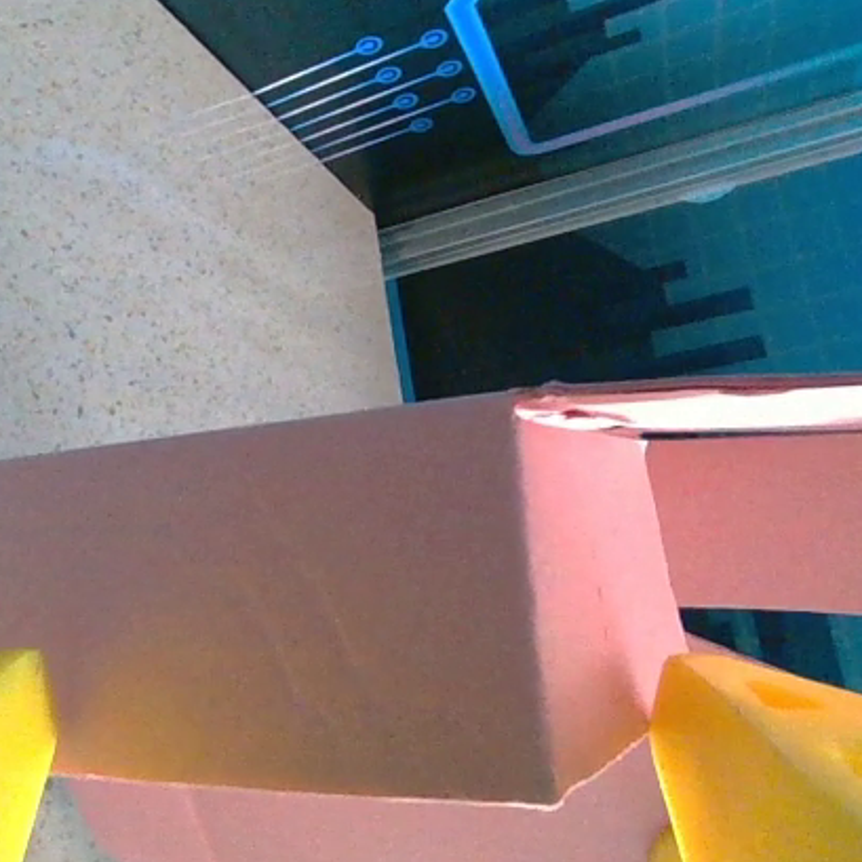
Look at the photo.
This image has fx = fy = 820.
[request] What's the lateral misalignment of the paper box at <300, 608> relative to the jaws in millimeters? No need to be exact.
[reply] left: 5
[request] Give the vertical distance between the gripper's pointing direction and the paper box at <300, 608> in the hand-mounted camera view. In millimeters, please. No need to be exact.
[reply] up: 14
